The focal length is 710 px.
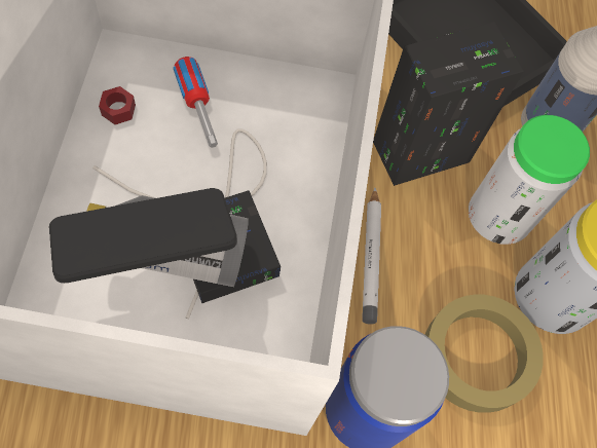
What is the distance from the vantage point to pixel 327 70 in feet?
2.578

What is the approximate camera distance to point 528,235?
2.368ft

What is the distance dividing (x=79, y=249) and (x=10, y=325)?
115 millimetres

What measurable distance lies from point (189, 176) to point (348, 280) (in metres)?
0.314

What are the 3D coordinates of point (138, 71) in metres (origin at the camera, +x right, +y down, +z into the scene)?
(-0.173, -0.164, 0.766)

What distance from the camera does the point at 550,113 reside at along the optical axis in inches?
28.61

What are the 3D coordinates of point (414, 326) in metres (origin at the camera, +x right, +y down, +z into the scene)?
(0.110, 0.097, 0.671)

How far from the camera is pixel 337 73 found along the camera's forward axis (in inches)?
30.91

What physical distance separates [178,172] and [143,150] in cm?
4.4

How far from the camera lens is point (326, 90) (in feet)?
2.540

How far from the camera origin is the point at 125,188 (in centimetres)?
70.2

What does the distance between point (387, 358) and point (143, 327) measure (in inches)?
9.82

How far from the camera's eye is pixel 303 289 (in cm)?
67.5

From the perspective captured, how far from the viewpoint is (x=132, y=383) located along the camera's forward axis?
21.19 inches

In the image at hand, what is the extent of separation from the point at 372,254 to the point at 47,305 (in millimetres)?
308

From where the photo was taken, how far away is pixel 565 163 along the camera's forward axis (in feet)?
1.950

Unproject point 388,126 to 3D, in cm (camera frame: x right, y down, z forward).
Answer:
(8.9, -9.5, 69.9)
